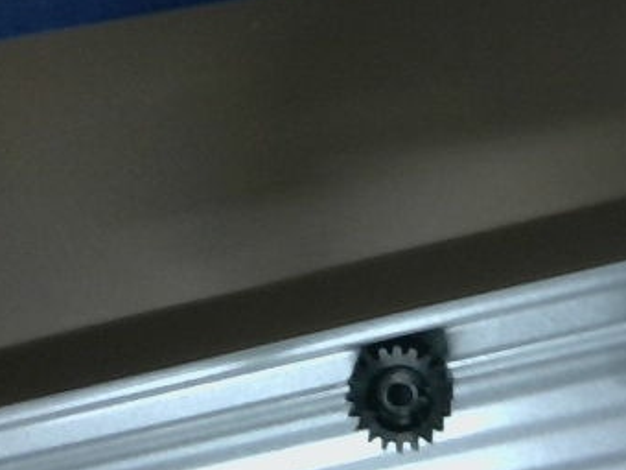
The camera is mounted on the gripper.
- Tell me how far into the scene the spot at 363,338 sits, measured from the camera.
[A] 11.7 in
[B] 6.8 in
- [B]
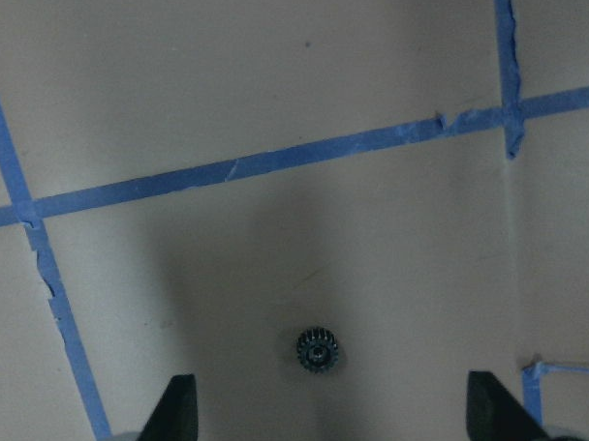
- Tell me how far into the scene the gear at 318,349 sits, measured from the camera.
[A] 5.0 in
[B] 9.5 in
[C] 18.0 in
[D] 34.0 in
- [B]
